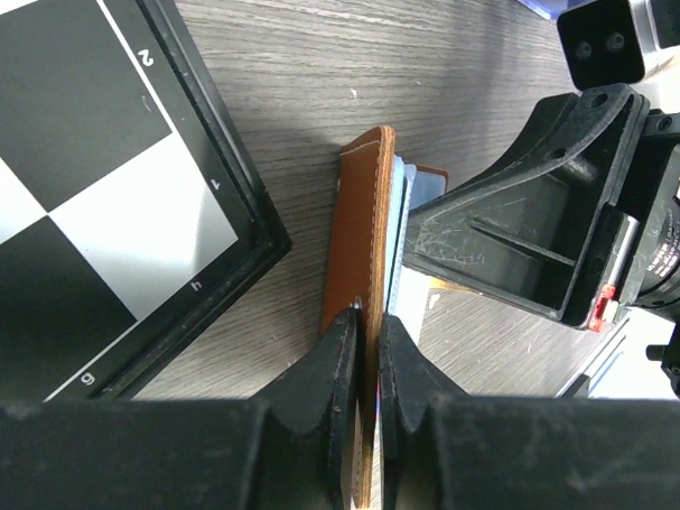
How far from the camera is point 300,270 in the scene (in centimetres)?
19.6

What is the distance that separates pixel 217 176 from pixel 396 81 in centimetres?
11.1

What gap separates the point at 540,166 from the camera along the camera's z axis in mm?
182

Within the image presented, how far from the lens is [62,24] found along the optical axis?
0.341 ft

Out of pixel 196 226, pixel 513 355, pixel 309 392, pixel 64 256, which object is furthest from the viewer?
pixel 513 355

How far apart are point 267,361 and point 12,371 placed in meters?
0.10

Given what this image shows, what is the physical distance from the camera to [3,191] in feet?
0.34

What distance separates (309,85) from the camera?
0.590ft

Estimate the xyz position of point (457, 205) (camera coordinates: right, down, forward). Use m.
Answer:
(0.045, -0.019, 0.180)

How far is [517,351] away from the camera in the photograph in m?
0.39

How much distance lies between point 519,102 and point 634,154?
0.12 m

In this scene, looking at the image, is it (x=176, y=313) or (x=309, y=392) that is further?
(x=176, y=313)

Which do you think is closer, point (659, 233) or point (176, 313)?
point (176, 313)

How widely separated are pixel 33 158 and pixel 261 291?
0.304ft

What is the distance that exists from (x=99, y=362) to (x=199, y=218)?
0.04 meters

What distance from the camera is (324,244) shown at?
0.667ft

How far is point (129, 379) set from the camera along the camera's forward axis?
130 millimetres

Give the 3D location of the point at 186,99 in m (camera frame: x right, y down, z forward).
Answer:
(-0.039, -0.040, 0.126)

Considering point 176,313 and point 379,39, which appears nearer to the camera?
point 176,313

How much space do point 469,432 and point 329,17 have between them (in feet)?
0.59

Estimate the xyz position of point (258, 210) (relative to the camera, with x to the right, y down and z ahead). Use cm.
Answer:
(-2.4, -1.3, 14.8)

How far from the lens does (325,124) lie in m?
0.19

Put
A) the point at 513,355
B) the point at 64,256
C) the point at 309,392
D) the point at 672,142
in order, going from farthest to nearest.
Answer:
1. the point at 513,355
2. the point at 672,142
3. the point at 64,256
4. the point at 309,392
